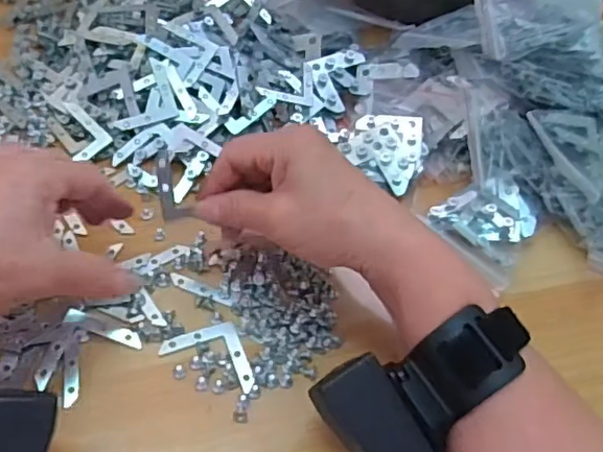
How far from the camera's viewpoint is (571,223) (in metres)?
0.412

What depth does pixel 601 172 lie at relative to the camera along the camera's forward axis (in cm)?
42.3

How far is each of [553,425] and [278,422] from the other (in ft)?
0.428

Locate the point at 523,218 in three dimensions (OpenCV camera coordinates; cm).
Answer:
(14.4, -0.5, 40.9)

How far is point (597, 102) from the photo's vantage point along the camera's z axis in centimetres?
43.3

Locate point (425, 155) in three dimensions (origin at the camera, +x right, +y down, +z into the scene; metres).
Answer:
(0.087, -0.050, 0.434)

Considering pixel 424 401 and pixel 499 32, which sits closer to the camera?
pixel 424 401

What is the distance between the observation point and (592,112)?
43.1 centimetres

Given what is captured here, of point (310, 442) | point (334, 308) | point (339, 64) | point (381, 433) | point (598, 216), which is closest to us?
point (381, 433)

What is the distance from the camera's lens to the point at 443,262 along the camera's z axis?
0.298 meters

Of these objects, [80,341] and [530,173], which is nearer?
[80,341]

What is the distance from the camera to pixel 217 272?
1.217 ft

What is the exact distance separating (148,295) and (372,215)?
0.454 ft

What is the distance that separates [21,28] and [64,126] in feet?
0.390

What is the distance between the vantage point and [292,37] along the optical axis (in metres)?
0.493

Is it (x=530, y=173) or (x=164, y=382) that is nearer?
(x=164, y=382)

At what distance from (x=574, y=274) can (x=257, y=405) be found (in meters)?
0.215

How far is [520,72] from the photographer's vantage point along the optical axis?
1.416 feet

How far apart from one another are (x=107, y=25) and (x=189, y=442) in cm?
29.6

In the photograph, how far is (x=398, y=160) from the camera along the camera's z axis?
42.1 cm

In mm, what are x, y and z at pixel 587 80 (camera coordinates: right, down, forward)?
(200, -102, 434)

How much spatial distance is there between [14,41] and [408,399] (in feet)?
1.276

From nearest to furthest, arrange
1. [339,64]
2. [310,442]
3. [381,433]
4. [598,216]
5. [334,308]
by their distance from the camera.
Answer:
1. [381,433]
2. [310,442]
3. [334,308]
4. [598,216]
5. [339,64]
